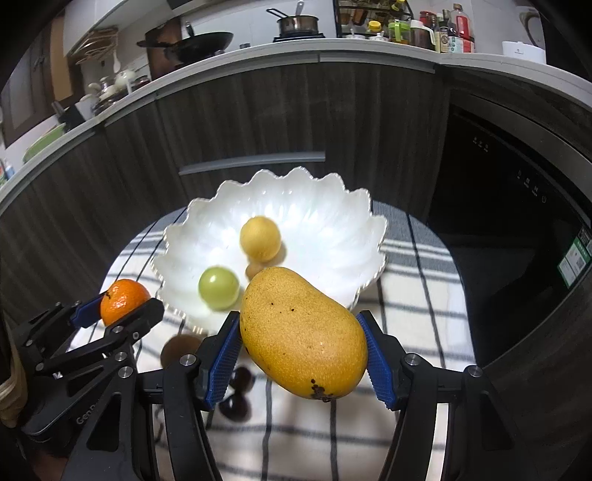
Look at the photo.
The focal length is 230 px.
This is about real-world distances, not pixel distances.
What is the distance between point column 131, row 176 and point column 261, row 358, measured point to point? Answer in a sentence.
Answer:
From point column 131, row 176 to point column 261, row 358 it is 1142mm.
Distance between point column 146, row 136 and point column 482, row 299 please
Answer in a sentence.
Answer:
The segment joining point column 146, row 136 and point column 482, row 299 has a length of 1296mm.
I need the actual distance from point column 488, row 315 to point column 446, row 125, not the on-screen one. Answer in a sentence.
Answer:
Between point column 488, row 315 and point column 446, row 125, the distance is 573mm.
How far from the camera would you say point column 131, row 176 is? Tell me briefly.
Answer:
Point column 131, row 176 appears at a camera distance of 816mm.
